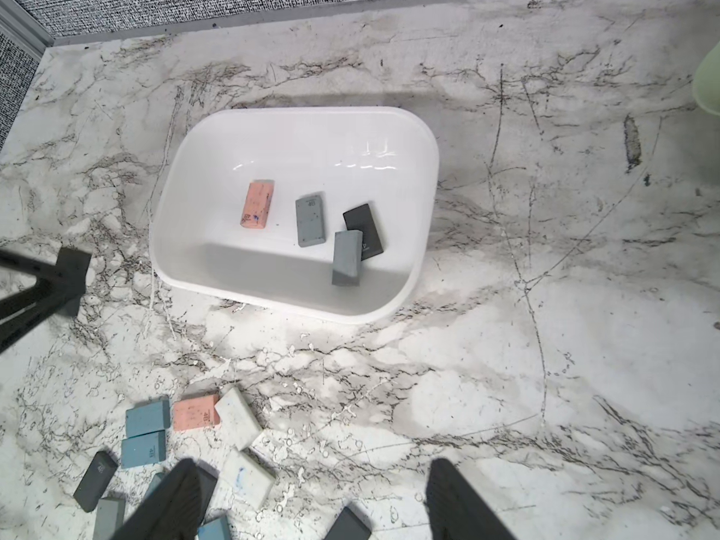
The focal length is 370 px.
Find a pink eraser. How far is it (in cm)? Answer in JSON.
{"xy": [260, 188], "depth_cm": 38.7}
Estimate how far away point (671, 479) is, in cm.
22.8
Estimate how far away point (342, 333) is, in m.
0.32
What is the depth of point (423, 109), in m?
0.36
